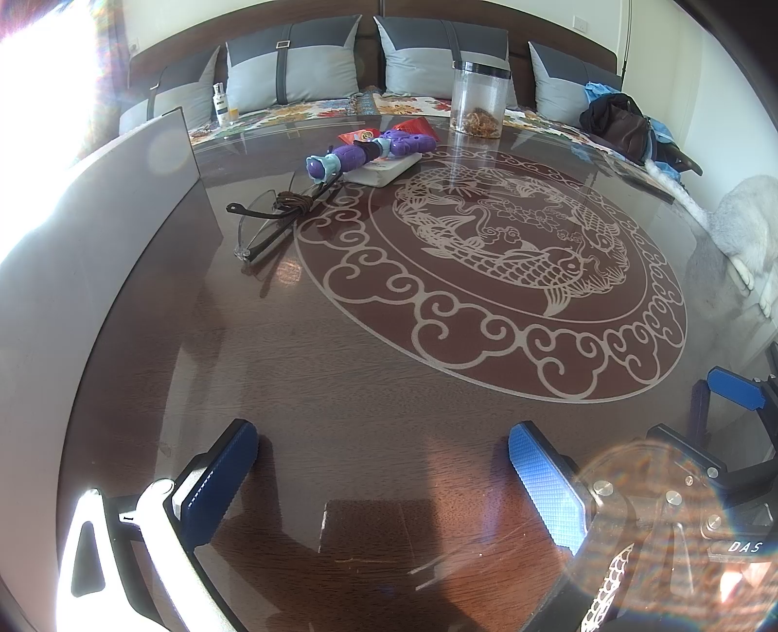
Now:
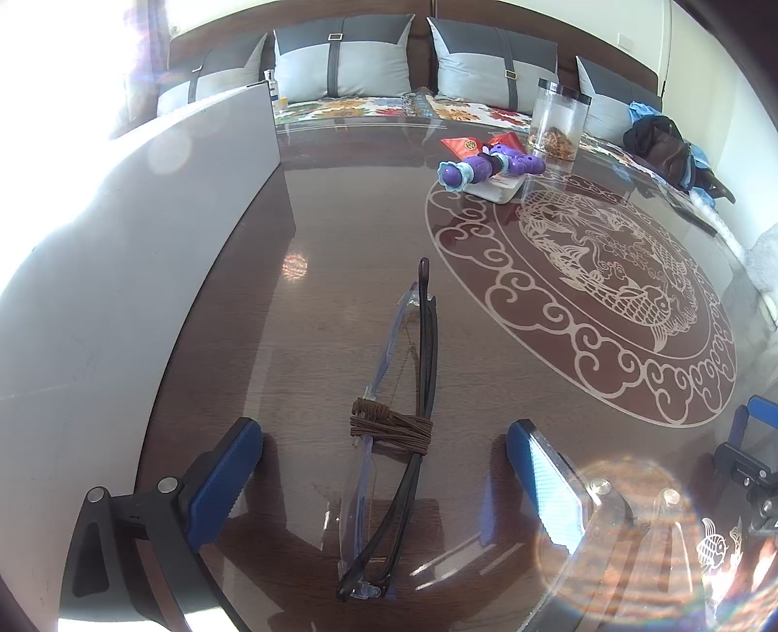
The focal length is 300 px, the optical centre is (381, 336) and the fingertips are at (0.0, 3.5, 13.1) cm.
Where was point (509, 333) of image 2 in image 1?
[338, 307]
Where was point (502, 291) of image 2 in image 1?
[345, 269]
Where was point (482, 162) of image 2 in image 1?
[351, 149]
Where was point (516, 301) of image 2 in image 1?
[357, 276]
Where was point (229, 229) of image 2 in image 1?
[141, 249]
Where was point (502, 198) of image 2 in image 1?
[380, 181]
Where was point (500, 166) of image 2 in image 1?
[379, 151]
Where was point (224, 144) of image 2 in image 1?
[134, 176]
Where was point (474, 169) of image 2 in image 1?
[341, 158]
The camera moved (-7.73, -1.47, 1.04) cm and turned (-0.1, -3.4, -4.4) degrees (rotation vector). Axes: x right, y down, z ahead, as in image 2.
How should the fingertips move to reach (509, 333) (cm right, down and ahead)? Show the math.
Same point in image 1: (338, 307)
Lens distortion: small
Corrected for the turn = (338, 307) rotated by (0.1, 3.4, 4.4) degrees = (358, 304)
Shift in x = 358 − 509 = -151 px
Pixels from centre = 358 − 381 = -23 px
Depth = (focal length × move right − pixels from centre × move ahead) / shift = (300 × (-7.73) − (-23) × 1.04) / (-151) = (-2319 − (-23.92)) / (-151) = -2295.08 / (-151) = 15.2 cm
Right of the camera ≈ 6.9 cm
Down from the camera ≈ -0.2 cm
From the fingertips = (right, down, depth) − fingertips = (6.9, -0.2, 15.2) − (0.0, 3.5, 13.1) = (6.9, -3.7, 2.1) cm
Is that point where the fingertips would close? no
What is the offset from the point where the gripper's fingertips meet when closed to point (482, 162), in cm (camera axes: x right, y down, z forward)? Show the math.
Same point in image 1: (351, 149)
Lens distortion: too large to triangulate
Depth by eye ≈ 19.0 cm
Right of the camera ≈ 7.7 cm
Down from the camera ≈ -13.3 cm
From the fingertips = (right, down, depth) − fingertips = (7.7, -13.3, 19.0) − (0.0, 3.5, 13.1) = (7.7, -16.8, 5.9) cm
Is that point where the fingertips would close? no
